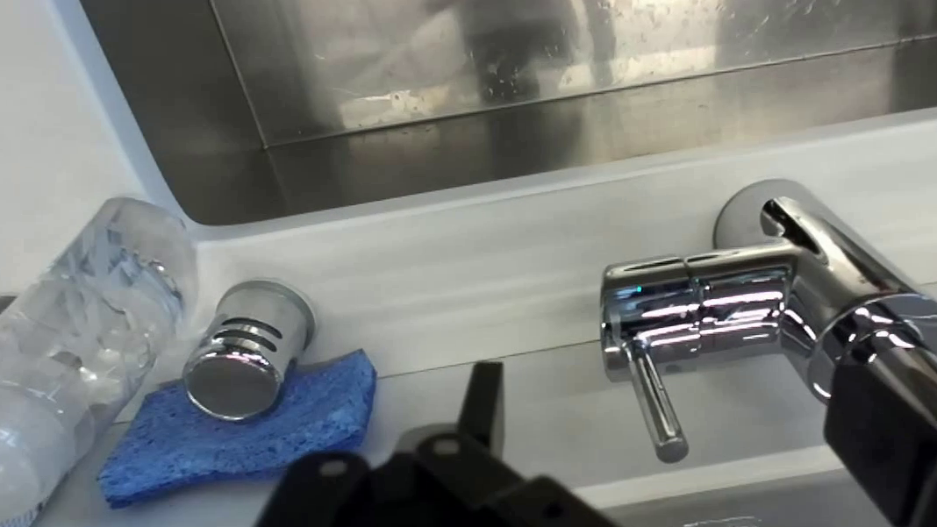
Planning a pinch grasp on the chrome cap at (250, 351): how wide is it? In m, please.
About 0.038 m

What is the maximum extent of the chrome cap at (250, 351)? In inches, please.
About 2.6 in

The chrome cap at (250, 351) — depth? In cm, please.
About 26.8 cm

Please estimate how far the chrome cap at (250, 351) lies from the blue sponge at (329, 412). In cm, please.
About 4.1 cm

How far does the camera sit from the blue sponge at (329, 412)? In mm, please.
About 279 mm

